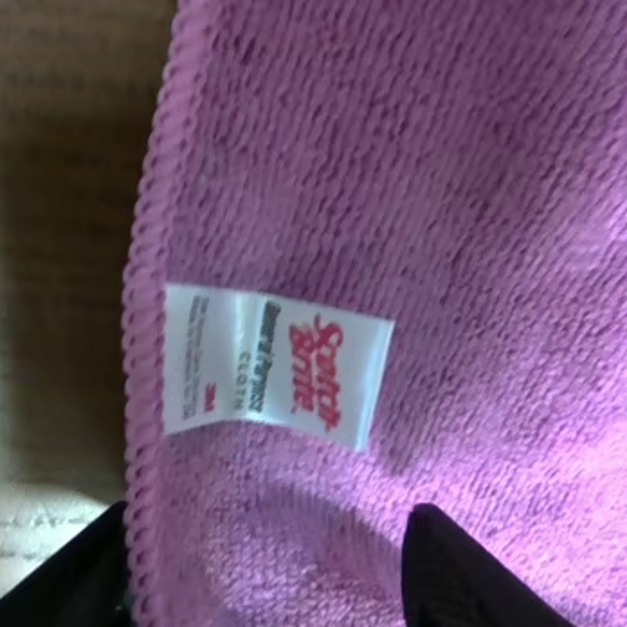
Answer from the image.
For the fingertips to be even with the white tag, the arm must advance 10 millimeters.
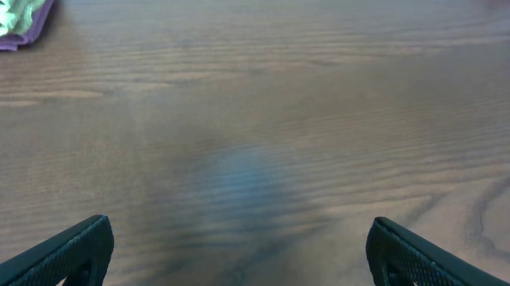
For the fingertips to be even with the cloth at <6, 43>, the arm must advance 253 millimeters.
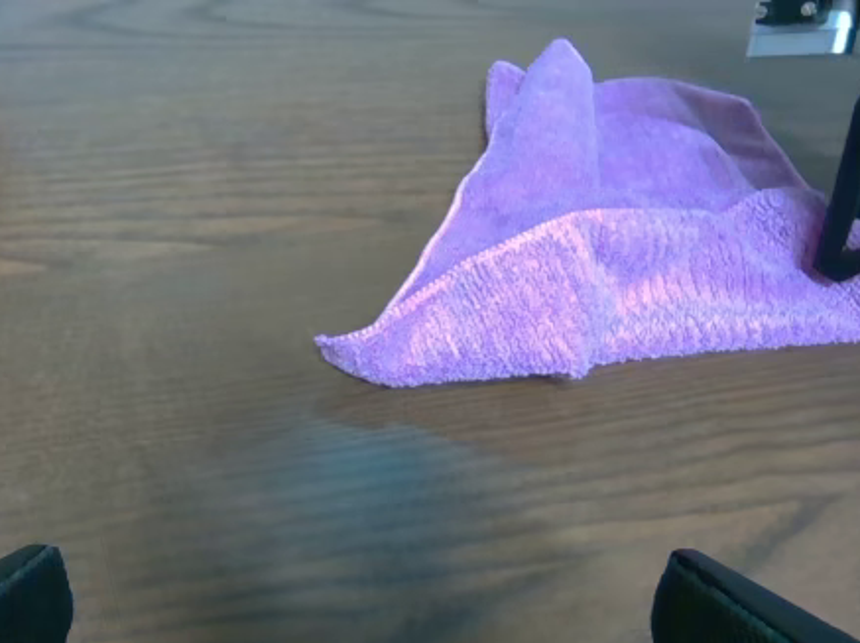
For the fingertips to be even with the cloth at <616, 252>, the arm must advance 179 millimeters.
